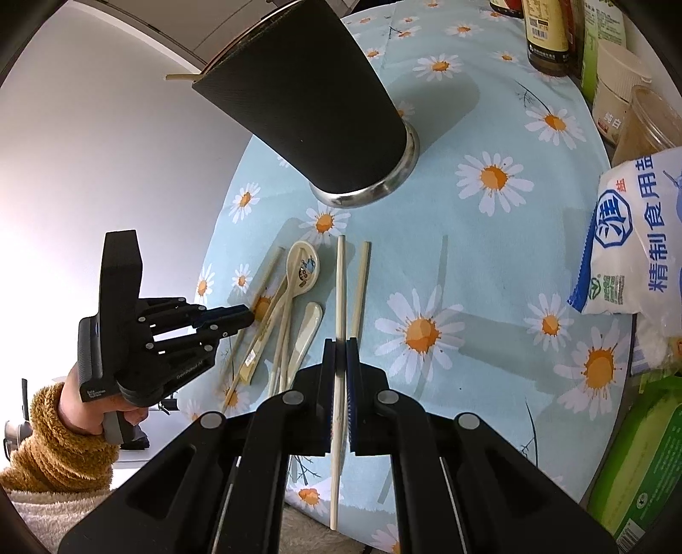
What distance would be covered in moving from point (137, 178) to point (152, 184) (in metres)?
0.098

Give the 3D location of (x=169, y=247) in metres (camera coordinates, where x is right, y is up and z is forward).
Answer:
(-0.896, 0.189, 1.177)

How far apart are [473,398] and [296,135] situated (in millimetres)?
210

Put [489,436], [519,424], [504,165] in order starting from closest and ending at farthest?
[489,436]
[519,424]
[504,165]

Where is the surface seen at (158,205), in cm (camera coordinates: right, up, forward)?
(-93.1, 40.4, 108.2)

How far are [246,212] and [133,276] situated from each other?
214mm

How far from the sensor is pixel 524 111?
15.6 cm

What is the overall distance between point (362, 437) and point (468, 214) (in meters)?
0.168

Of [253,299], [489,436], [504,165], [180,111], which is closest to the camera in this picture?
[489,436]

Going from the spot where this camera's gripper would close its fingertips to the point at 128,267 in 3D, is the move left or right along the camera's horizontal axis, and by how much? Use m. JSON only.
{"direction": "left", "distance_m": 0.122}

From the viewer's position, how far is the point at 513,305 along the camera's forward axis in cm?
14.3

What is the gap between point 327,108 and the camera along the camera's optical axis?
0.138m

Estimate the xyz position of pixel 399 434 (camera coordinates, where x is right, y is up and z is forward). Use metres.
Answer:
(0.017, -0.043, 0.064)

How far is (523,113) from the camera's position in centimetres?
15.7

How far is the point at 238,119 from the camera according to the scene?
14.7 centimetres

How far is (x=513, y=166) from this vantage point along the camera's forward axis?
0.519 ft

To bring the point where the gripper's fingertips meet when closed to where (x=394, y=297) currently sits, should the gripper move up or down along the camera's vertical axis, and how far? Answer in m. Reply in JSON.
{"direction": "up", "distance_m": 0.026}

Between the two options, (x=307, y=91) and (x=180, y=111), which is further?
(x=180, y=111)

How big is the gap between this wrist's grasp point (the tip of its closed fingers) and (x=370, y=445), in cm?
6.4

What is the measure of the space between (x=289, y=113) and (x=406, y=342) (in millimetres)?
171

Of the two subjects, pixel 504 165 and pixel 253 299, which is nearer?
pixel 504 165

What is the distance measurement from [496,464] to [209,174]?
1646 mm

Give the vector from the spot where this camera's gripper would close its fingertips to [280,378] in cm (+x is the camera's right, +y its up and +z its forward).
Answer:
(-5.2, -4.8, 8.8)

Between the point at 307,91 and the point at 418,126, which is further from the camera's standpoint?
the point at 418,126

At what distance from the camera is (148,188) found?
101.6 centimetres

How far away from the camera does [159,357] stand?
0.161 meters

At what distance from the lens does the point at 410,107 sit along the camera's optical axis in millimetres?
223
